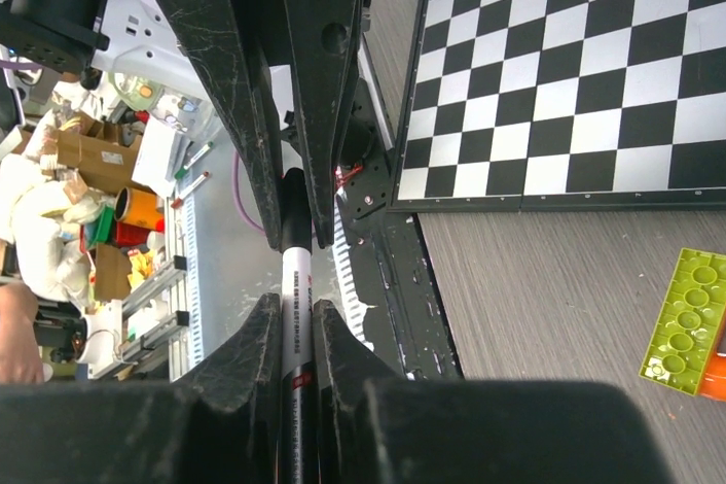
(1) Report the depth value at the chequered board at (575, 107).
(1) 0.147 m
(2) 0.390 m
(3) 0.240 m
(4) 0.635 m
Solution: (2)
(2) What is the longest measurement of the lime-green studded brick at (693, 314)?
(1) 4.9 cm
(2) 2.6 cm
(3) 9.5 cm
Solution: (3)
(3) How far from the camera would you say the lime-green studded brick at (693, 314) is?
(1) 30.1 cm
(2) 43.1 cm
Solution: (1)
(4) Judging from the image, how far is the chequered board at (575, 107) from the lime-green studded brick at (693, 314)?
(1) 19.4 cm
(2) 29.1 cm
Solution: (1)
